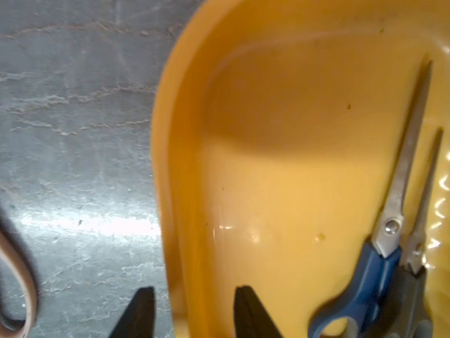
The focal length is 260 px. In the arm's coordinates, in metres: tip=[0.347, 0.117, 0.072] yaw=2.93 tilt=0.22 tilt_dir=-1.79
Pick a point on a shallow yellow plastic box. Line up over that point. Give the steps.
Shallow yellow plastic box: pixel (298, 55)
Going straight down, the gripper lands at: (192, 305)
Gap right in the image ≈ 0.052 m
Gap up in the image ≈ 0.087 m
Image right, in the arm's axes = (cos(yaw), sin(yaw)) = (cos(2.93), sin(2.93)) = (-0.978, 0.210)
Image up, in the arm's axes = (-sin(yaw), cos(yaw)) = (-0.210, -0.978)
Move = gap right × image right + gap up × image up = 0.052 × (-0.978, 0.210) + 0.087 × (-0.210, -0.978) = (-0.069, -0.074) m
Goal = tip + move = (0.347, 0.117) + (-0.069, -0.074) = (0.278, 0.043) m
Length of the move = √((-0.069)² + (-0.074)²) = 0.101 m
Lined up already (within 0.02 m)? 0.101 ≥ 0.02, so no
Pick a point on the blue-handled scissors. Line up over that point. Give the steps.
Blue-handled scissors: pixel (355, 307)
Going straight down, the gripper lands at: (192, 305)
Gap right in the image ≈ 0.098 m
Gap up in the image ≈ -0.045 m
Image right, in the arm's axes = (cos(yaw), sin(yaw)) = (cos(2.93), sin(2.93)) = (-0.978, 0.210)
Image up, in the arm's axes = (-sin(yaw), cos(yaw)) = (-0.210, -0.978)
Move = gap right × image right + gap up × image up = 0.098 × (-0.978, 0.210) + (-0.045) × (-0.210, -0.978) = (-0.086, 0.065) m
Goal = tip + move = (0.347, 0.117) + (-0.086, 0.065) = (0.261, 0.182) m
Length of the move = √((-0.086)² + 0.065²) = 0.108 m
Lined up already (within 0.02 m)? 0.108 ≥ 0.02, so no
